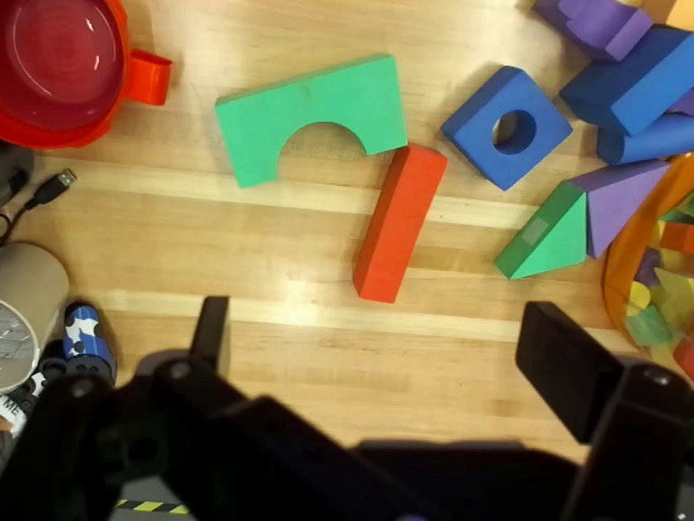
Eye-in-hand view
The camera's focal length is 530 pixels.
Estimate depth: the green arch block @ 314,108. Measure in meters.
0.435 m
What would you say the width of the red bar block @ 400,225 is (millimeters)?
46 mm
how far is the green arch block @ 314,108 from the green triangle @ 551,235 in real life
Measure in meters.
0.255 m
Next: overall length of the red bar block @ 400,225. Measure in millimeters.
151 mm
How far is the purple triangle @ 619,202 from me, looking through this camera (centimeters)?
48.8 cm
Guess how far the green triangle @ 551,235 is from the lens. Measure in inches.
19.6 in
